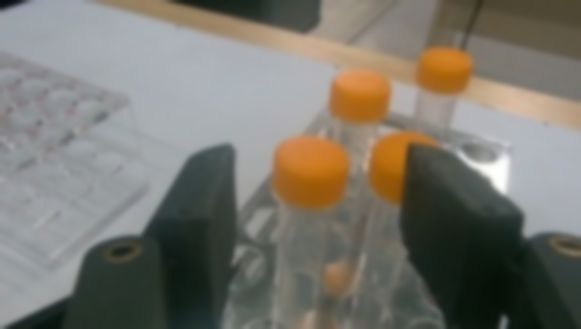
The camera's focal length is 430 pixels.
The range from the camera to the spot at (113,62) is 428 millimeters.
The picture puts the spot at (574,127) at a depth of 418 millimeters.
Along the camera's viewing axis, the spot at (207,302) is 81 millimeters out.
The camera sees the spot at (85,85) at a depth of 256 millimeters.
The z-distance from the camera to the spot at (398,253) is 140 millimeters.
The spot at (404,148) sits 114 millimeters from the camera.
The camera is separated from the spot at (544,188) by 313 millimeters.
